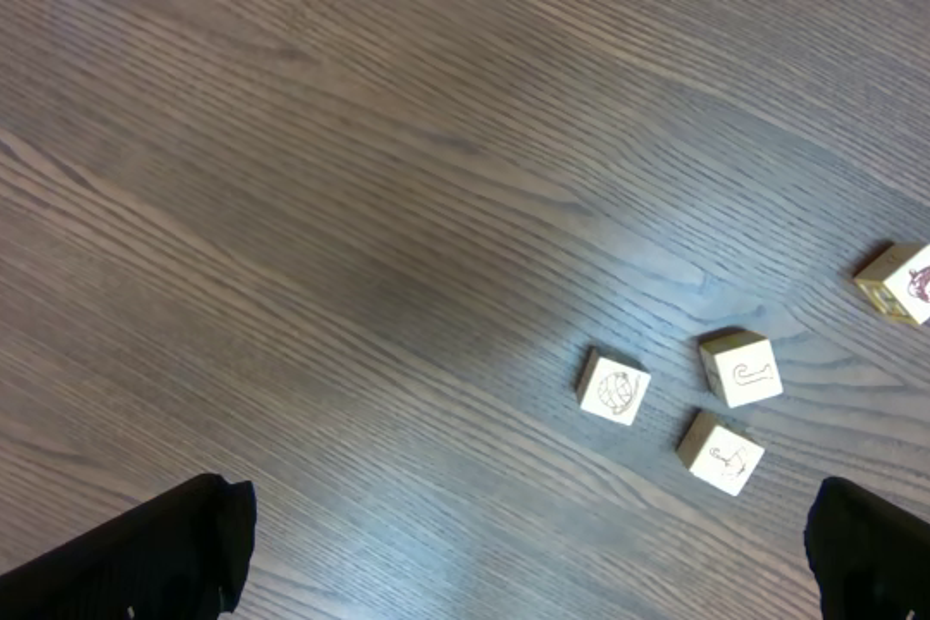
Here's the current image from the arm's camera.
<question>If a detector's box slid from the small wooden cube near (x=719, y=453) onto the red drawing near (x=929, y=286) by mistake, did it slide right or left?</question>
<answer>right</answer>
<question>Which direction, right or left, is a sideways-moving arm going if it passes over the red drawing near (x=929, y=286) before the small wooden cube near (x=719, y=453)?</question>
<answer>left</answer>
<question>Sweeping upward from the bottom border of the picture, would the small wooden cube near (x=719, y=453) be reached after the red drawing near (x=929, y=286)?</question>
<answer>no</answer>
